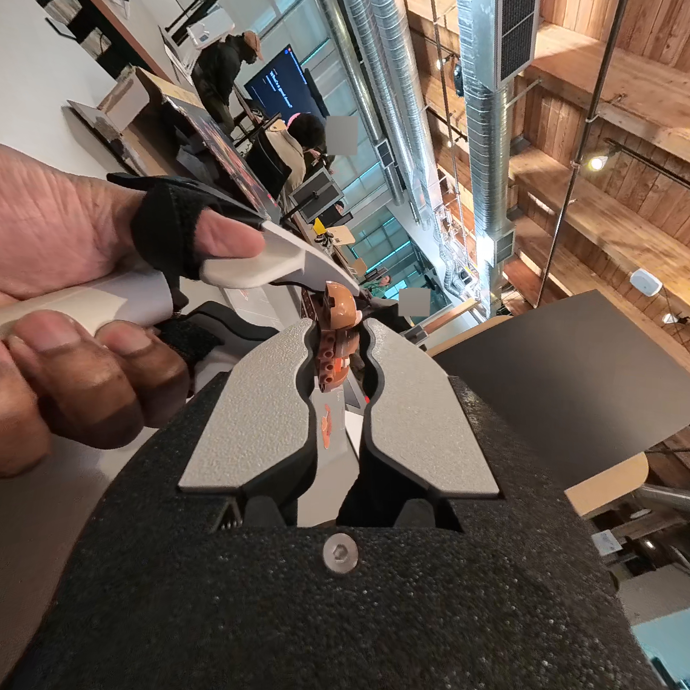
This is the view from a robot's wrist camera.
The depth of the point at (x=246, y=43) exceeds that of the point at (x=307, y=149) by 1.7ft.
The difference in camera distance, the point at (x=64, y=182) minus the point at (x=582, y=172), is -10.7ft.
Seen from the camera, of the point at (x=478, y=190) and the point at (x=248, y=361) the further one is the point at (x=478, y=190).
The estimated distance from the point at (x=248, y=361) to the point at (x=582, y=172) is 15.0ft.
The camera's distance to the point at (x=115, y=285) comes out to 0.4ft.
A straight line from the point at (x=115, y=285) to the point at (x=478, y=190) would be 14.6ft long.
